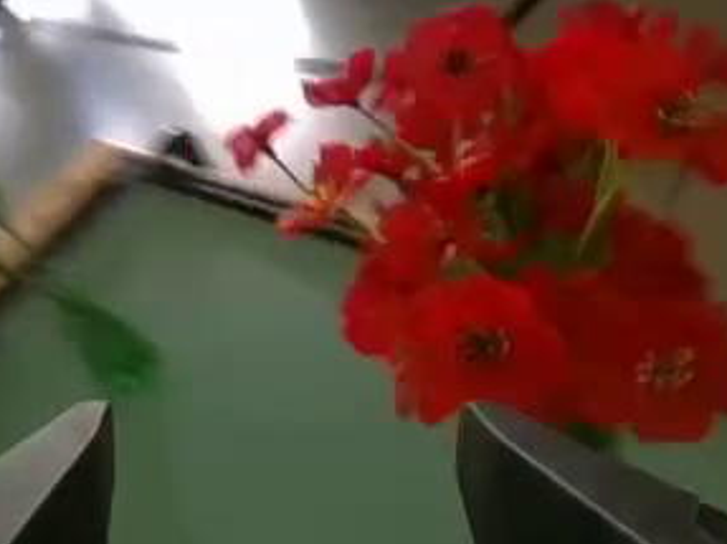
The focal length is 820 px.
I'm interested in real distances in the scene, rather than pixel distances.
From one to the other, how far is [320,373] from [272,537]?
14.6 cm

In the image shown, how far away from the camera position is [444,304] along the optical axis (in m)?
0.25

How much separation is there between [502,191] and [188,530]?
468mm

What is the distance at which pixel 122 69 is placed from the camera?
3353mm

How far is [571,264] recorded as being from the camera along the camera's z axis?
0.26 m

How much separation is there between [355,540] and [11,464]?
52.0 cm

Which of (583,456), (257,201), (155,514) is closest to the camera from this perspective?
(583,456)

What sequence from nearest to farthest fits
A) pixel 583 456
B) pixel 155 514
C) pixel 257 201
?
pixel 583 456, pixel 155 514, pixel 257 201

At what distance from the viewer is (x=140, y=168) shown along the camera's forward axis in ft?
3.23

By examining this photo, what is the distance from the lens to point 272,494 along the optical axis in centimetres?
61.9

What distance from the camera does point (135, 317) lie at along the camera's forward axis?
82.7 centimetres

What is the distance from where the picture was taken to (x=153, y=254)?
0.89 m

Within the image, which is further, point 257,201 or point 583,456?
point 257,201

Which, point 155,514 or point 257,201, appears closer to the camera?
point 155,514

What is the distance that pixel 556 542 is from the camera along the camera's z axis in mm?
87

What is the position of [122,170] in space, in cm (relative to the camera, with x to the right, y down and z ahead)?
(-30.0, -12.7, 99.7)

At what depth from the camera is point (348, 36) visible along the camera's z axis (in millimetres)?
2792

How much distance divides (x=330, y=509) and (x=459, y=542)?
0.10 m

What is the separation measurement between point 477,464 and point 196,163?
89.3 centimetres

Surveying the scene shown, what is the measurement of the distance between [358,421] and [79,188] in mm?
549

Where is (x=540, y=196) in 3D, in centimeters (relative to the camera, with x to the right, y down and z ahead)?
(5.1, -2.2, 25.7)

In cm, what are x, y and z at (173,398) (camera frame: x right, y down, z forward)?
(-17.3, 11.5, 72.9)
